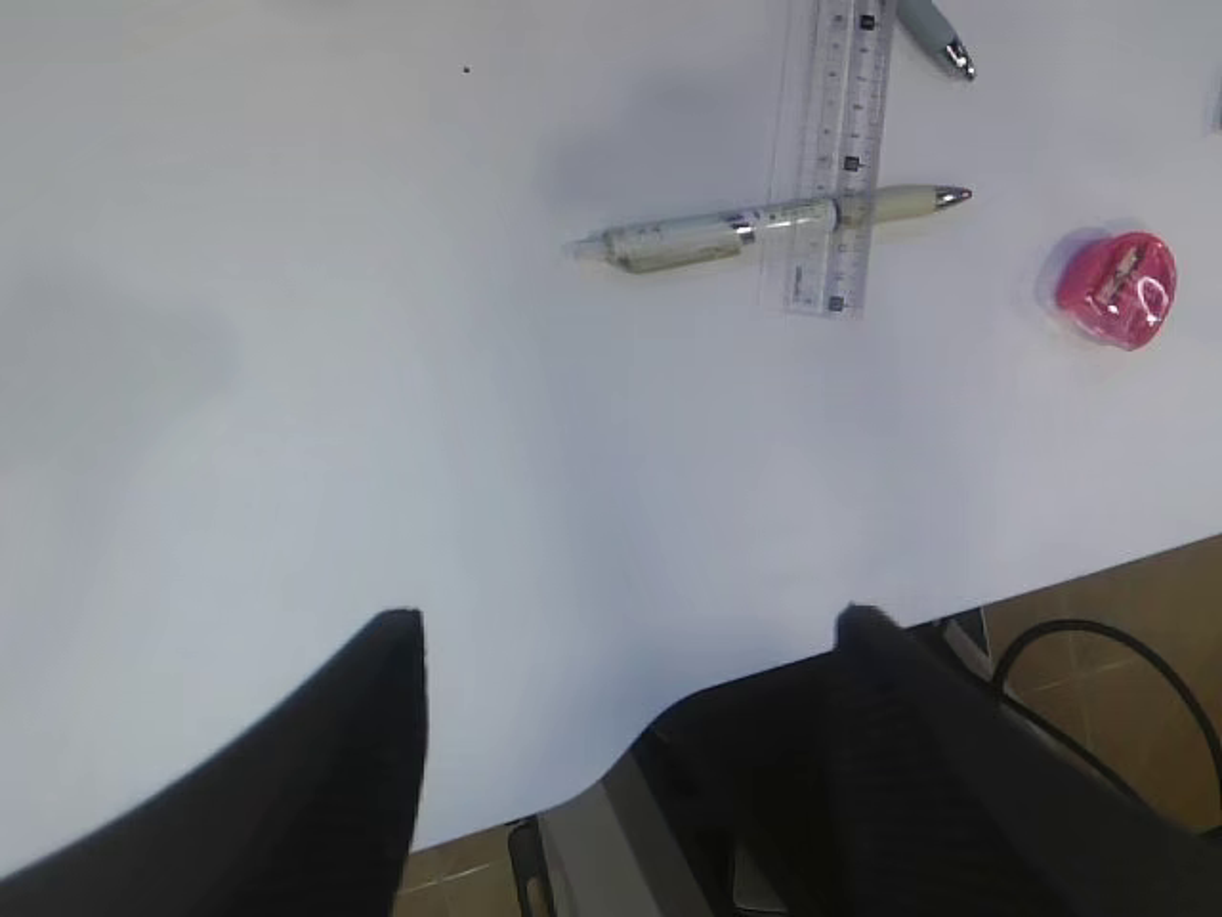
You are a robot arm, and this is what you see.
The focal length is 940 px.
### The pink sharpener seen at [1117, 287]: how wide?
0.040 m

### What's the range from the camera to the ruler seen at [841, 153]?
0.344 m

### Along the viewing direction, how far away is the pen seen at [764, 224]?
0.337 m

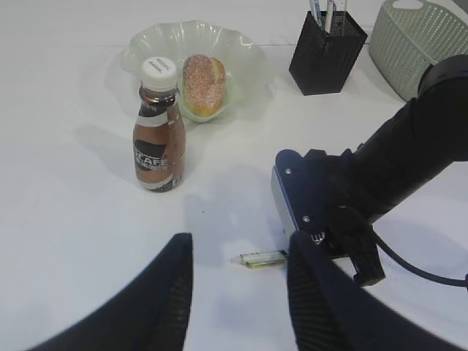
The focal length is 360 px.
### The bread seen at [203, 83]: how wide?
0.061 m

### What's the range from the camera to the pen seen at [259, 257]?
0.401 m

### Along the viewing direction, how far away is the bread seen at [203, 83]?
0.493 m

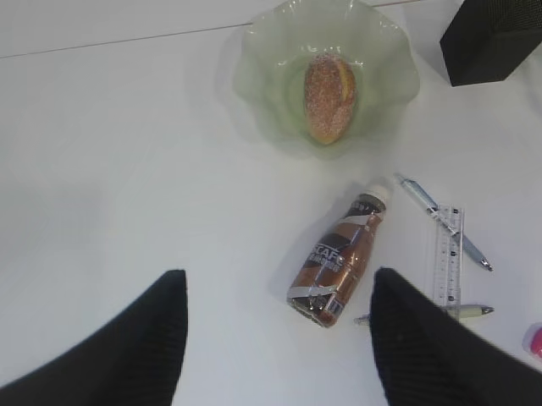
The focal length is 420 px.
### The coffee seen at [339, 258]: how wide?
0.057 m

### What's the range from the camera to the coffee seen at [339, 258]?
0.428 m

